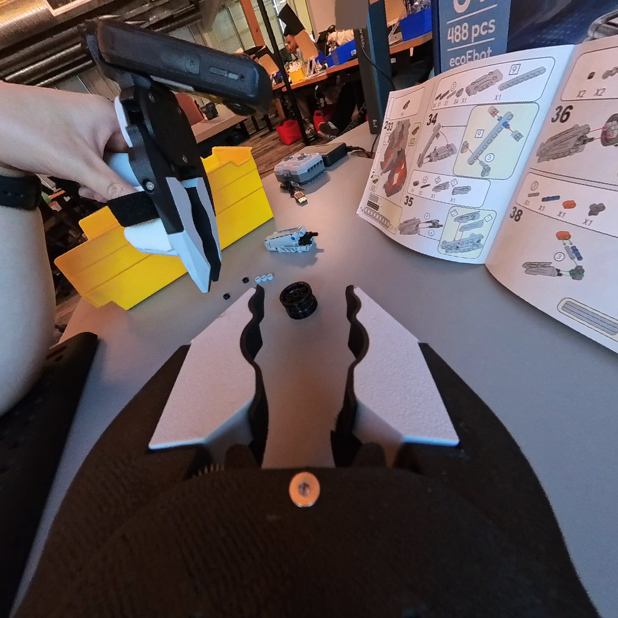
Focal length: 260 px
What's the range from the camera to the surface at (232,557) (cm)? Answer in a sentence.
The surface at (232,557) has a depth from the camera of 4 cm.
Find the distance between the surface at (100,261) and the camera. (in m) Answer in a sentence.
Seen from the camera, the surface at (100,261) lies at a depth of 0.32 m.
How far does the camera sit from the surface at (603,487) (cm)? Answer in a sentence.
The surface at (603,487) is at a depth of 11 cm.
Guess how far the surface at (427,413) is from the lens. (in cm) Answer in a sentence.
Looking through the camera, the surface at (427,413) is about 7 cm away.
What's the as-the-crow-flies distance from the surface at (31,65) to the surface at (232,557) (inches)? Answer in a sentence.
The segment joining the surface at (31,65) and the surface at (232,557) has a length of 306 in.
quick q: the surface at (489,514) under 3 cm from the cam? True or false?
False.
